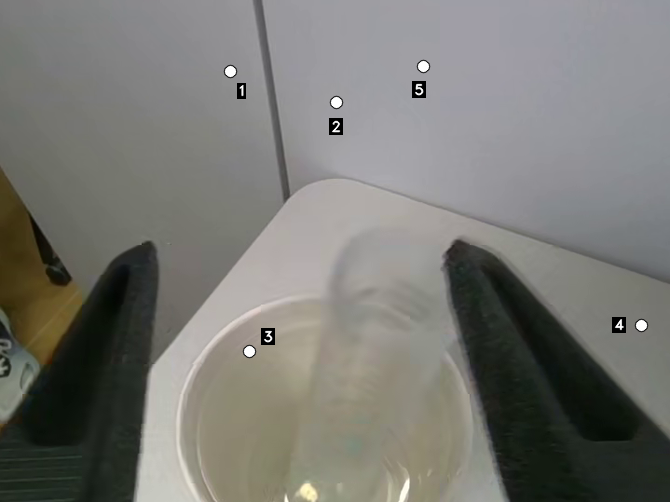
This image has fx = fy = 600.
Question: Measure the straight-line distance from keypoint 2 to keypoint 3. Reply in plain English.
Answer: It's about 0.179 metres.

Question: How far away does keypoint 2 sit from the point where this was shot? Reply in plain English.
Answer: It's 0.334 metres away.

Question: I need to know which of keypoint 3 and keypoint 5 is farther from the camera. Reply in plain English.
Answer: I think keypoint 5.

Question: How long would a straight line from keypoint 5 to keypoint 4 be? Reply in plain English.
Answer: They're about 0.154 metres apart.

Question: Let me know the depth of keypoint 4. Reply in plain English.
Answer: Roughly 0.290 metres.

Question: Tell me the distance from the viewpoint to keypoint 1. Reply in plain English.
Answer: The camera is 0.359 metres from keypoint 1.

